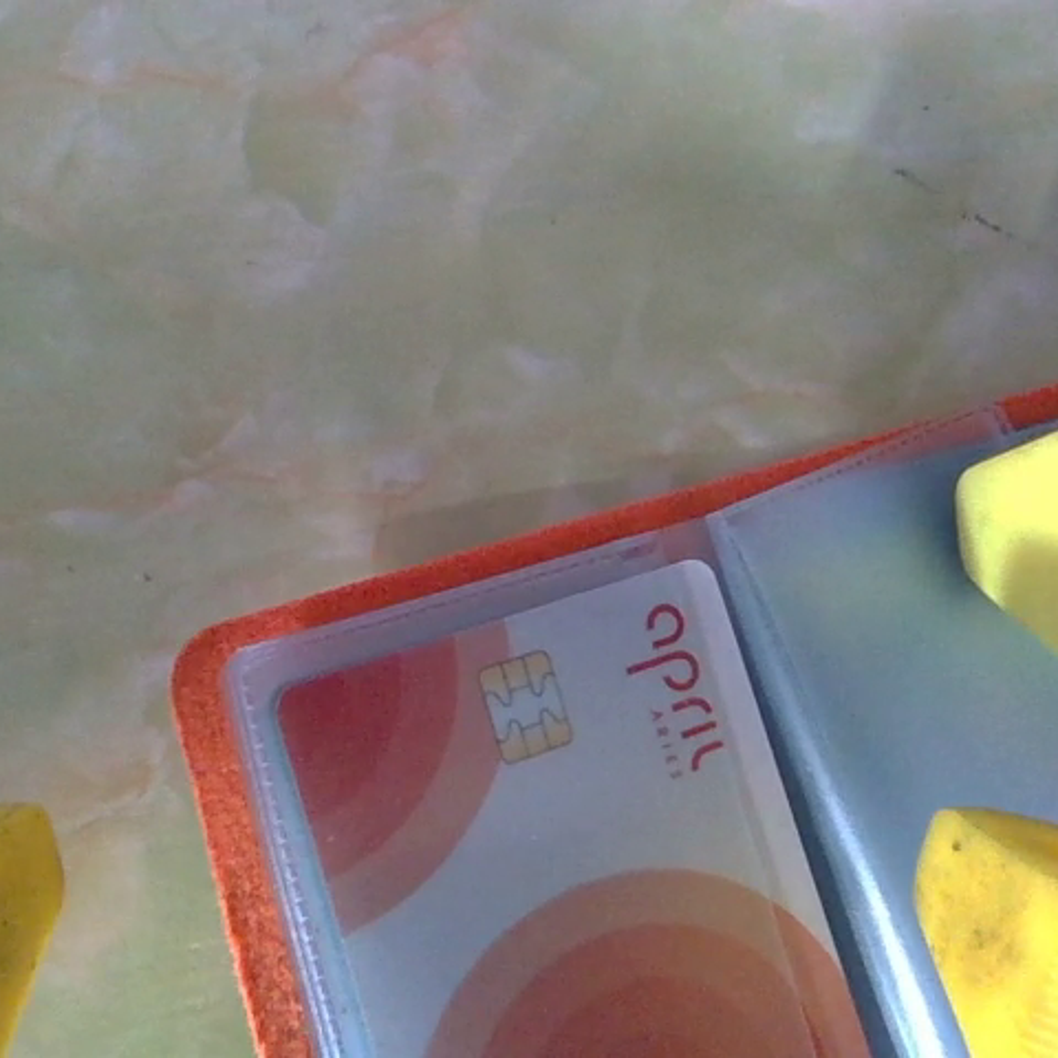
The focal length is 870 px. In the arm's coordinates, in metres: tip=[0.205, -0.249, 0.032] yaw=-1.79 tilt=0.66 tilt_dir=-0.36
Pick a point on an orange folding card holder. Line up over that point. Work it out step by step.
Orange folding card holder: at (267, 975)
Where the gripper would land: (480, 789)
Gap right in the picture ≈ -0.025 m
Gap up in the picture ≈ -0.024 m
Picture right, in the arm's axes = (cos(yaw), sin(yaw)) = (cos(-1.79), sin(-1.79)) = (-0.217, -0.976)
Picture up, in the arm's axes = (-sin(yaw), cos(yaw)) = (0.976, -0.217)
Move = gap right × picture right + gap up × picture up = -0.025 × (-0.217, -0.976) + (-0.024) × (0.976, -0.217) = (-0.018, 0.030) m
New position = tip + move = (0.205, -0.249) + (-0.018, 0.030) = (0.187, -0.219) m
Distance to move = √((-0.018)² + 0.030²) = 0.035 m
Lined up to begin with (within 0.02 m)? 0.035 ≥ 0.02, so no
